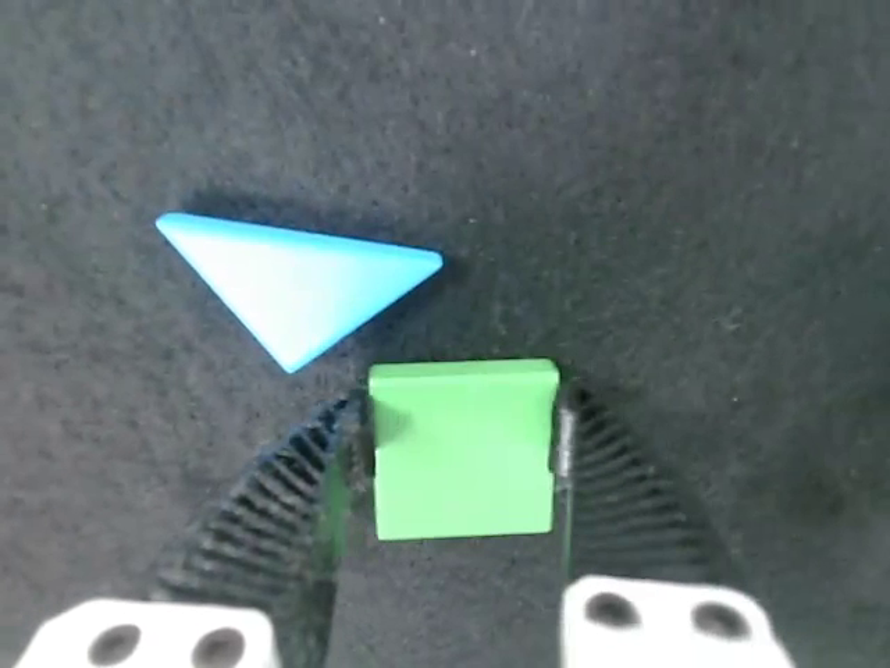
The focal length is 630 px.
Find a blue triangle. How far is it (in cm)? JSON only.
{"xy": [299, 285], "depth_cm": 10.7}
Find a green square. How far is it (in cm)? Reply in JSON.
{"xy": [462, 451], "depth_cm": 11.6}
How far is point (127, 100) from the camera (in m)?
0.105
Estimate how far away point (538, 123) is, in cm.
10.8
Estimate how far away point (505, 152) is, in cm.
10.9
